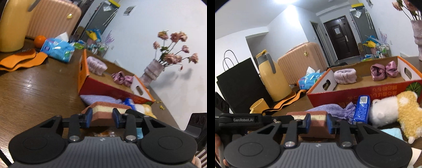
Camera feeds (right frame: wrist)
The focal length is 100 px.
- which nearer the white-and-yellow plush toy at (396, 110) vs the mauve satin bow at (384, 70): The white-and-yellow plush toy.
- viewer distance to the lilac fluffy headband at (345, 76): 368 millimetres.
- depth reading for the surface at (333, 61): 4229 millimetres.
- range to the lilac knitted cloth pouch at (334, 111): 203 millimetres.
- dist the red cardboard box at (364, 90) to the brown-and-cream layered foam sponge block at (317, 122): 122 millimetres.
- est. distance the lilac fluffy headband at (345, 76) to the lilac knitted cloth pouch at (334, 111): 209 millimetres.
- the brown-and-cream layered foam sponge block at (317, 122)/the red cardboard box at (364, 90) closer to camera: The brown-and-cream layered foam sponge block.
- nearer to lens (the surface at (272, 70) / the surface at (327, 29)): The surface at (272, 70).
